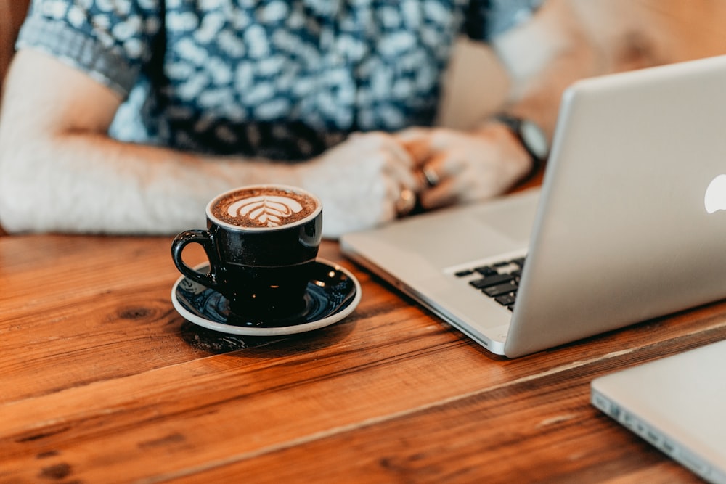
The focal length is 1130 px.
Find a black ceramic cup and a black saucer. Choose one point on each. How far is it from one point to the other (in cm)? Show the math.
Black ceramic cup: at (257, 249), depth ≈ 78.8 cm
Black saucer: at (315, 316), depth ≈ 81.9 cm
Offset in the image plane ≈ 6.2 cm
Depth offset = 81.9 − 78.8 = 3.1 cm
Total distance = √(offset in the image plane² + depth offset²) = √(6.2² + 3.1²) = 6.9 cm
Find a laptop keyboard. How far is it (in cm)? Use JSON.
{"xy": [497, 280], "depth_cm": 86.3}
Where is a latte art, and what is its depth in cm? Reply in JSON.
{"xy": [263, 207], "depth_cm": 81.7}
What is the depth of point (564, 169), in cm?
69.7
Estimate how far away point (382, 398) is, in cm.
74.1
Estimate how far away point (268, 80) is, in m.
1.220
